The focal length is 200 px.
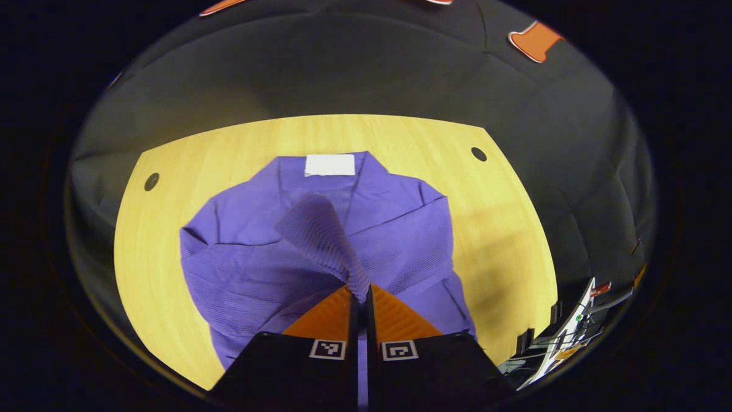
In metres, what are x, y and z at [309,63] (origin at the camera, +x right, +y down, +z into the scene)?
(-0.099, -0.294, 0.257)

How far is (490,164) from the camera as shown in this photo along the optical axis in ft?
1.553

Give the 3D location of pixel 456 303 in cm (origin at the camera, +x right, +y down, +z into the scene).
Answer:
(15.6, 18.7, 27.3)

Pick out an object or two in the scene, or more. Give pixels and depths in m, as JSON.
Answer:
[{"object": "tabletop", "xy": [509, 230], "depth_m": 0.371}]

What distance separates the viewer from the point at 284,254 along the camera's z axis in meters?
0.250

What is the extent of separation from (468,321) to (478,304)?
42 mm

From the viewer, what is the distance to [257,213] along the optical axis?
0.286m

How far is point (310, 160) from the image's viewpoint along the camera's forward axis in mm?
358

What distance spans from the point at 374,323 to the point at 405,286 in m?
0.186

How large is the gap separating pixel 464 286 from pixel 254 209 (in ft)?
1.286

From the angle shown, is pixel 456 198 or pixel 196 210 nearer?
pixel 196 210

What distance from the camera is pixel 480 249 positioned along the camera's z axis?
0.333 meters

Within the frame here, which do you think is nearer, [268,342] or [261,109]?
[268,342]

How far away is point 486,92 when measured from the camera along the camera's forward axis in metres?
0.354

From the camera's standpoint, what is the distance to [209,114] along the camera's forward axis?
0.992 ft

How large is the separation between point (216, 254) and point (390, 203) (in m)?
0.308

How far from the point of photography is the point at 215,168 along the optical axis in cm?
32.3

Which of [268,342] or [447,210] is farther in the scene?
[447,210]
